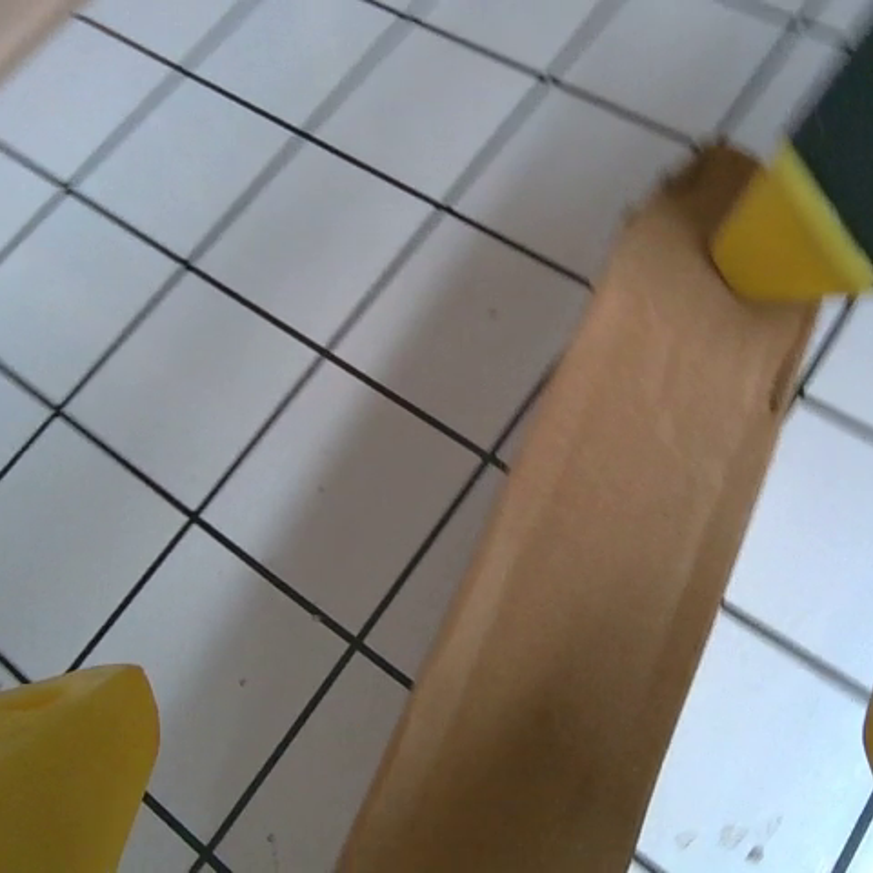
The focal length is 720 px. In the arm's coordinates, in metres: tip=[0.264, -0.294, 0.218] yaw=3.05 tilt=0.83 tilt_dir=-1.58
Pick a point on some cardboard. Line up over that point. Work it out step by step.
Cardboard: at (637, 550)
Spot straight below the gripper: (555, 713)
Error right in the picture ≈ 0.023 m
Error up in the picture ≈ 0.031 m
Picture right, in the arm's axes = (cos(yaw), sin(yaw)) = (cos(3.05), sin(3.05)) = (-0.996, 0.091)
Picture up, in the arm's axes = (-sin(yaw), cos(yaw)) = (-0.091, -0.996)
Move = error right × picture right + error up × picture up = 0.023 × (-0.996, 0.091) + 0.031 × (-0.091, -0.996) = (-0.026, -0.029) m
Target = tip + move = (0.264, -0.294) + (-0.026, -0.029) = (0.238, -0.323) m
Length of the move = √((-0.026)² + (-0.029)²) = 0.039 m
Lined up to begin with (within 0.02 m)? 0.039 ≥ 0.02, so no
